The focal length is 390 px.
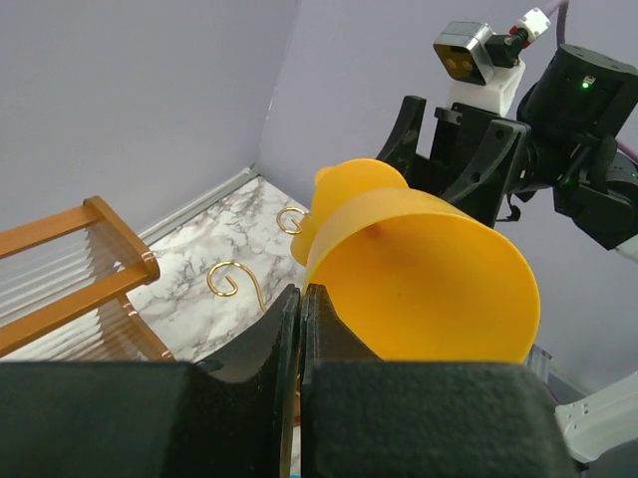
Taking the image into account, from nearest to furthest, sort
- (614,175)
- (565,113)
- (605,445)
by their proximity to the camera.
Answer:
(565,113) < (614,175) < (605,445)

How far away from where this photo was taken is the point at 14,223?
19.53 inches

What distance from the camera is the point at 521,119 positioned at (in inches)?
13.18

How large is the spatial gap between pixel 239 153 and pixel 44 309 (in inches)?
25.66

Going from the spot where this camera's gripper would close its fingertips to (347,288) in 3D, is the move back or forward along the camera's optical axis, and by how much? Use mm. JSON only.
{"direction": "forward", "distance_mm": 43}

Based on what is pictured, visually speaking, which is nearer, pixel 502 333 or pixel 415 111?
pixel 502 333

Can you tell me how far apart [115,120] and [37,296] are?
0.25 meters

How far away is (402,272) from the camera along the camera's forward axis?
19.5 cm

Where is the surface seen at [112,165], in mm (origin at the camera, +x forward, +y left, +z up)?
(581, 315, 118)

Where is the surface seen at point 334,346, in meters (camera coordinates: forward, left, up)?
(0.086, -0.003, -0.022)

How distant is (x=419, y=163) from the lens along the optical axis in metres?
0.36

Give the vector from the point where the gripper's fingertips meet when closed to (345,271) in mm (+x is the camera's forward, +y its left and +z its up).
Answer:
(43, -18, 5)

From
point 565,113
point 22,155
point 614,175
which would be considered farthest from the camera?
point 22,155

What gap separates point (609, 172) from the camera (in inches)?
13.06

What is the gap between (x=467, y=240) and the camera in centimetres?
16.9

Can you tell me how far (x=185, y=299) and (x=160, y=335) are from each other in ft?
0.25

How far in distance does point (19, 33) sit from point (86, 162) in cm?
18.7

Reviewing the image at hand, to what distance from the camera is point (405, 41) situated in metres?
0.68

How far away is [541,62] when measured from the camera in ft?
1.98

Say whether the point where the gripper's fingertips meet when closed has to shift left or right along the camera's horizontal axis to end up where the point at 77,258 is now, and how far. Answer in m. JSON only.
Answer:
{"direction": "left", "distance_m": 0.264}

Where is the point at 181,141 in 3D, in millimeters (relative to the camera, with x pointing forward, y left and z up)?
(690, 249, 182)

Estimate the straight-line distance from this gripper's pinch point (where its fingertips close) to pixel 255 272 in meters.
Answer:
0.62

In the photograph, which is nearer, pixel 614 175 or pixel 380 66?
pixel 614 175

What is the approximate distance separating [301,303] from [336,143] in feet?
2.54

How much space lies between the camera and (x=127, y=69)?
50.4cm

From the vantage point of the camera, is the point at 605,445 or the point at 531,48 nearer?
the point at 605,445

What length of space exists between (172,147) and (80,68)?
0.765ft
